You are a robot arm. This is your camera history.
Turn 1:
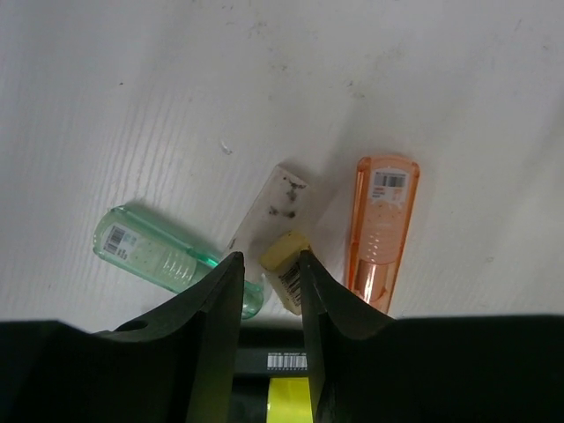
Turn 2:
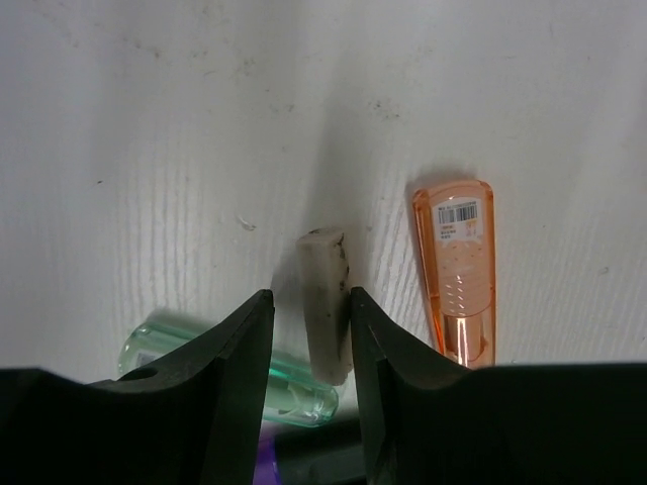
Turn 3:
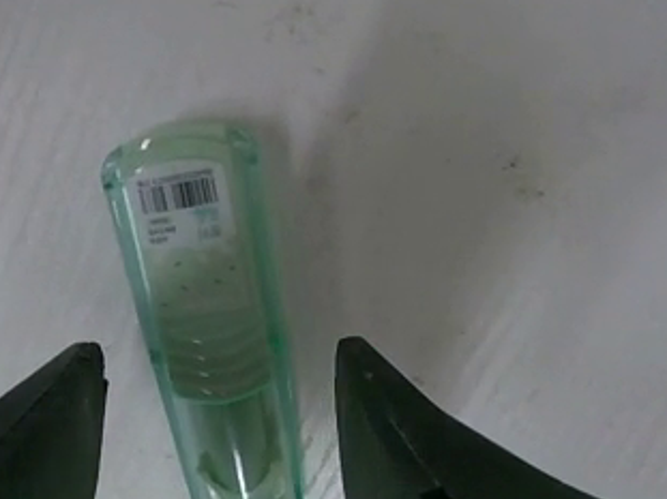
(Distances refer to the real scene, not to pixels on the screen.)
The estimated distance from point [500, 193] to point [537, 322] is 0.026 meters.
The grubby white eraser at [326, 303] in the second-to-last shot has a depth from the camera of 0.135 meters.
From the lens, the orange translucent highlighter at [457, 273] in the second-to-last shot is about 0.140 meters away.
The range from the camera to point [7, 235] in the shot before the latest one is 0.147 meters.
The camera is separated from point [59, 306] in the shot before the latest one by 0.154 meters.
